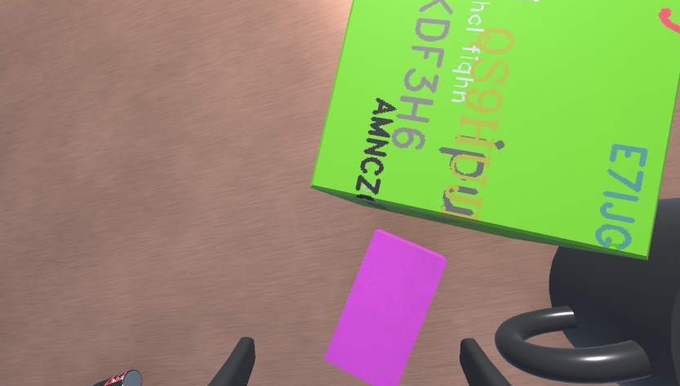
Question: Checking: how far is the block at pixel [385, 310] from the box at pixel [508, 114], in metres?
Answer: Approx. 0.105 m

Question: Camera-to-box at pixel [508, 114] range, in metres?
Answer: Approx. 0.080 m

Question: Depth of the block at pixel [385, 310] from the viewer, in metres?
Answer: Approx. 0.152 m

Question: please estimate depth for the mug at pixel [611, 314]
(Unit: metres)
Answer: Approx. 0.112 m

